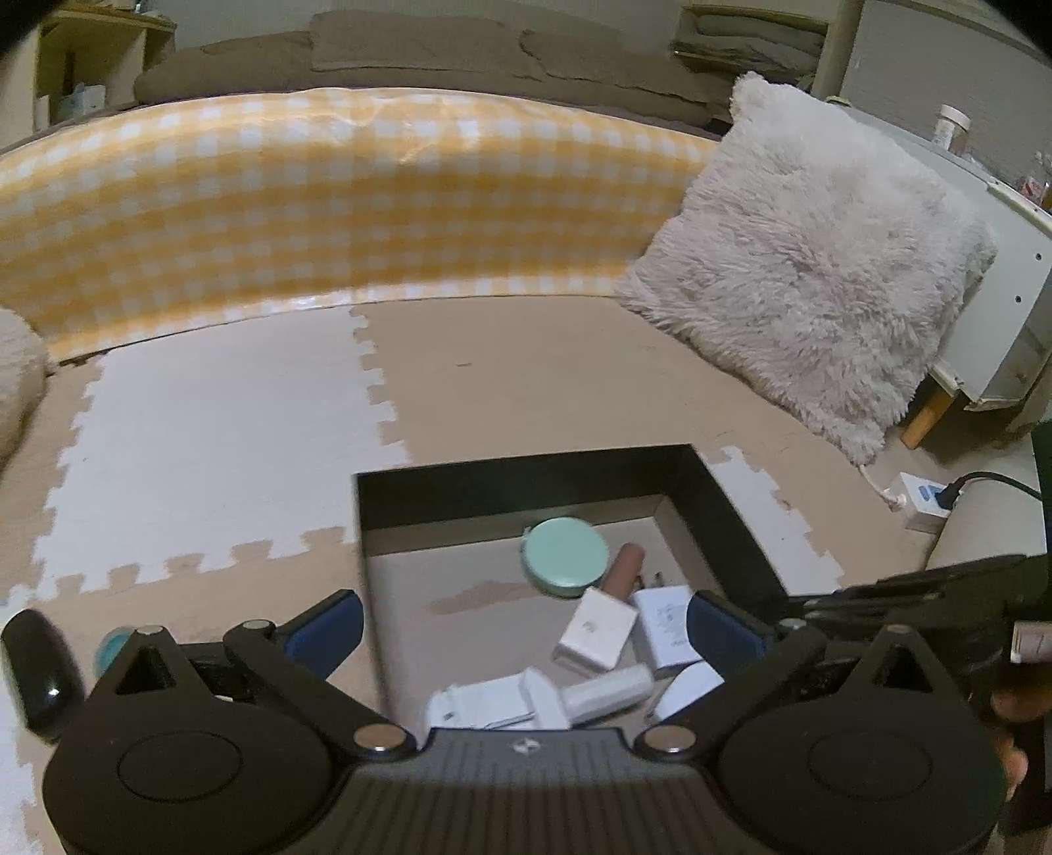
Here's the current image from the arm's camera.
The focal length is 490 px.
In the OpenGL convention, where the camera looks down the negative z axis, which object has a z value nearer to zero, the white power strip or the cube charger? the cube charger
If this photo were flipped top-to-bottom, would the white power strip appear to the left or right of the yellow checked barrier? right
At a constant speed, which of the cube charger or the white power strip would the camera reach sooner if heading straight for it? the cube charger
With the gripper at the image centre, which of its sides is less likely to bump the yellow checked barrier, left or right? right
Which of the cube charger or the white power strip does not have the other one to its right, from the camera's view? the white power strip
